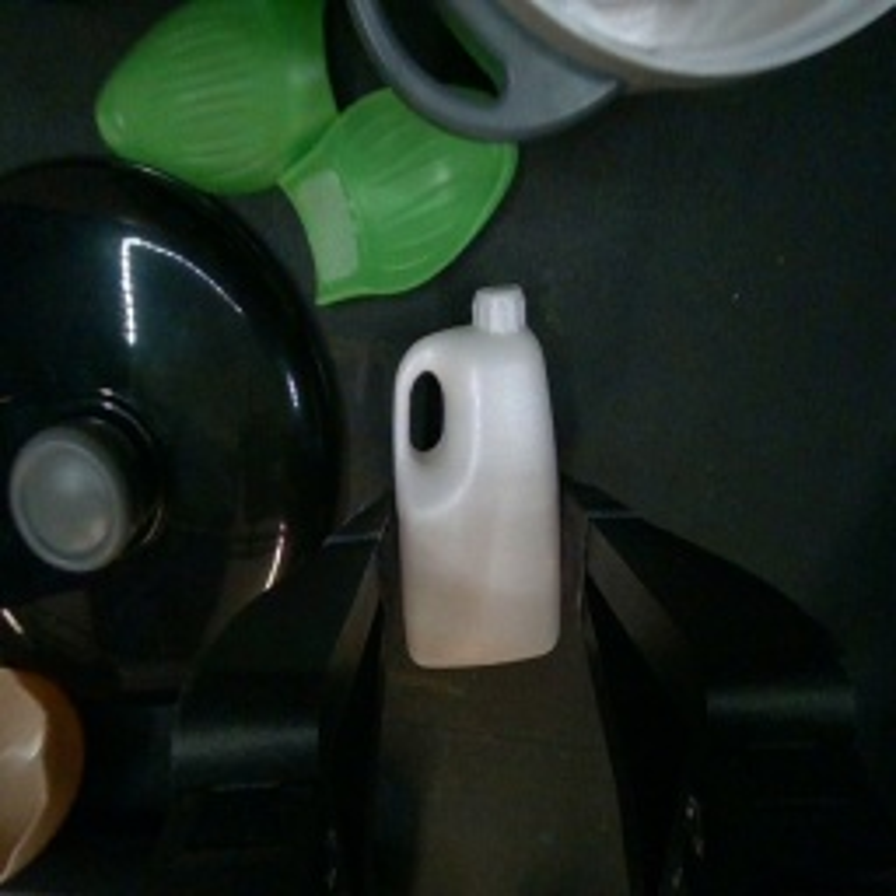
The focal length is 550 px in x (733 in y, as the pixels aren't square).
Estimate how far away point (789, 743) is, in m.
0.07
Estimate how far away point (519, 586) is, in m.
0.13
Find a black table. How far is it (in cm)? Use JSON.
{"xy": [754, 316], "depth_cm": 15.0}
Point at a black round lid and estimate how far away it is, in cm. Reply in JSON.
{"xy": [141, 386], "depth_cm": 13.5}
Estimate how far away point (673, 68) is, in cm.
8.6
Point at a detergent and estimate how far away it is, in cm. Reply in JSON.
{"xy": [481, 491], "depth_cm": 12.9}
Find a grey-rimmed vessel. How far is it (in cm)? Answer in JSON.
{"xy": [614, 43], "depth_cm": 8.6}
